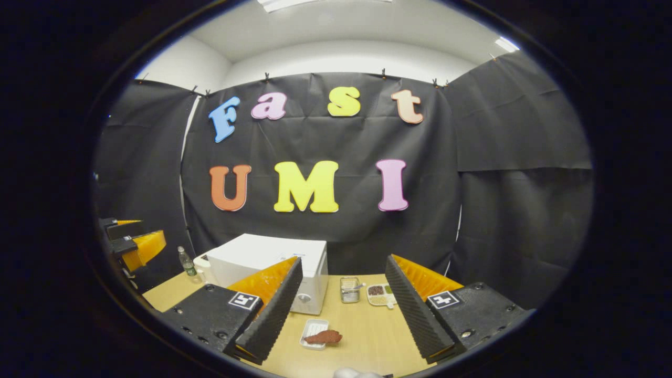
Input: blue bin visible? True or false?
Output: False.
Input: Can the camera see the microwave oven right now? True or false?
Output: True.
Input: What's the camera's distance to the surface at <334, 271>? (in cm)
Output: 89.8 centimeters.
